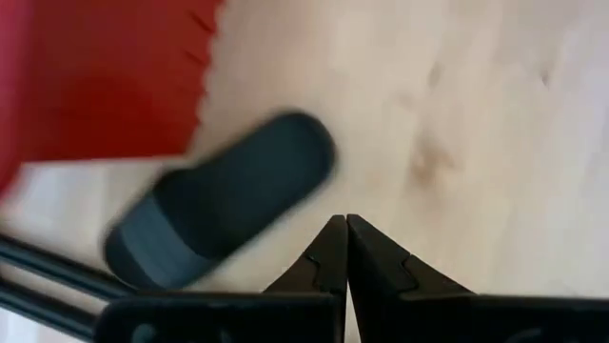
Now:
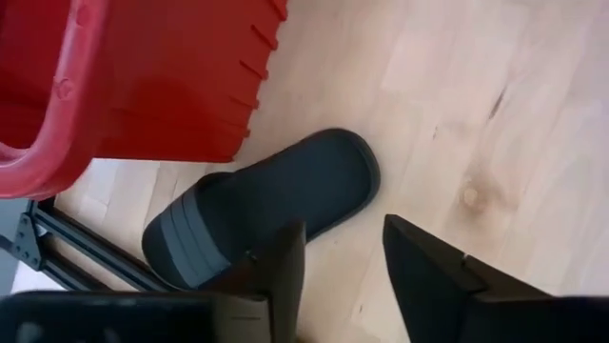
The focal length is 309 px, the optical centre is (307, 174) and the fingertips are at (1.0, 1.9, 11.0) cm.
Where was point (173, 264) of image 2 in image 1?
[139, 268]
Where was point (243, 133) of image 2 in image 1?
[192, 123]
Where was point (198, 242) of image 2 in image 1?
[164, 242]
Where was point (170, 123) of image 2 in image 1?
[116, 120]
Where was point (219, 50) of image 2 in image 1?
[157, 38]
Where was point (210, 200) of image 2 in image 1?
[172, 197]
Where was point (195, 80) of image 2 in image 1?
[137, 72]
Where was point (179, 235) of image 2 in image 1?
[143, 238]
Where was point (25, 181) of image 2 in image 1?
out of view
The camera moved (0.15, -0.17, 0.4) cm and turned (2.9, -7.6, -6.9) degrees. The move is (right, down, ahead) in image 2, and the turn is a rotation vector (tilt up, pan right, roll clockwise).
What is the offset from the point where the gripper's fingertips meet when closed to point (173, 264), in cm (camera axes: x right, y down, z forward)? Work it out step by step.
Same point in image 1: (139, 268)
Lens distortion: small
Corrected for the turn = (139, 268) rotated by (-2.9, 7.6, 6.9) degrees = (177, 261)
Parallax in x = 177 - 173 = 4 px, too small to triangulate
Depth by eye ≈ 30.6 cm
Right of the camera = (x - centre x) × depth / focal length = (173 - 307) × 30.6 / 309 = -13.3 cm
Down from the camera = (y - centre y) × depth / focal length = (264 - 174) × 30.6 / 309 = 8.9 cm
From the fingertips = (right, down, depth) - fingertips = (-13.3, 8.9, 30.6) - (1.0, 1.9, 11.0) = (-14.3, 7.0, 19.6) cm
Between the fingers? no
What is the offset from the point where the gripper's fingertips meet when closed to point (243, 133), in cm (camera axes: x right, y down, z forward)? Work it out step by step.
Same point in image 1: (192, 123)
Lens distortion: small
Corrected for the turn = (192, 123) rotated by (-2.9, 7.6, 6.9) degrees = (243, 130)
Parallax in y = 130 - 133 = -3 px, too small to triangulate
Depth by eye ≈ 31.8 cm
Right of the camera = (x - centre x) × depth / focal length = (243 - 307) × 31.8 / 309 = -6.6 cm
Down from the camera = (y - centre y) × depth / focal length = (133 - 174) × 31.8 / 309 = -4.2 cm
From the fingertips = (right, down, depth) - fingertips = (-6.6, -4.2, 31.8) - (1.0, 1.9, 11.0) = (-7.6, -6.1, 20.8) cm
Between the fingers? no
